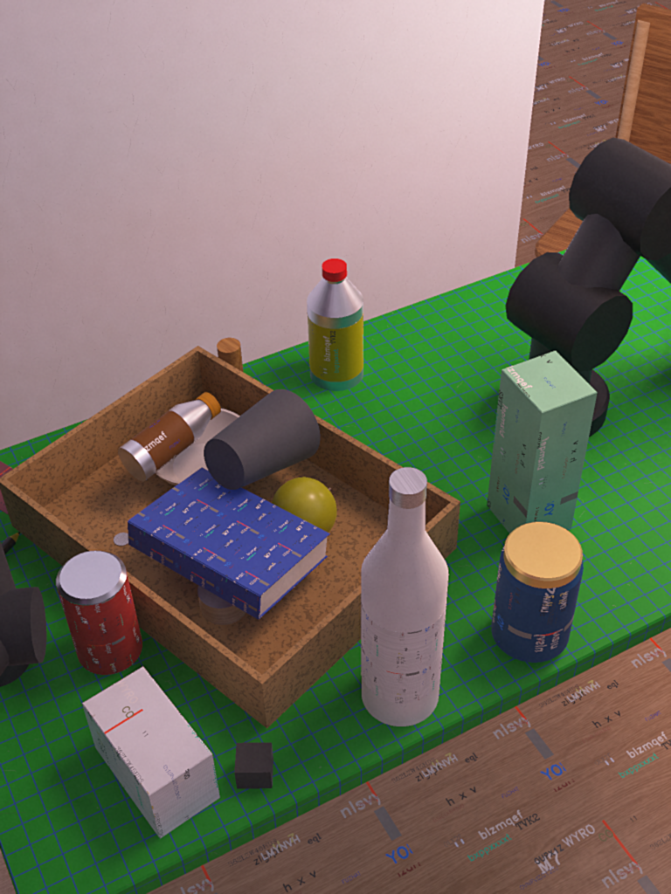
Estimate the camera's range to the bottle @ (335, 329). Its depth is about 1.38 meters.
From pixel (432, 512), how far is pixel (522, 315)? Roughly 0.25 meters.
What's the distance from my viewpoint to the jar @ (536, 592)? The camera is 1.07 meters from the jar @ (536, 592).
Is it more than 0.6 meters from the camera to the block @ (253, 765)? yes
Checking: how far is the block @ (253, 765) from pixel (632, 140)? ~2.03 meters
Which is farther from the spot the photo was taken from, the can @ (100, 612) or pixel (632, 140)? The farther one is pixel (632, 140).
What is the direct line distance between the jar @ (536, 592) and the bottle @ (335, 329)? It's about 0.46 meters.
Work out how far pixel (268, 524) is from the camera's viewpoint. That's 1.20 meters.
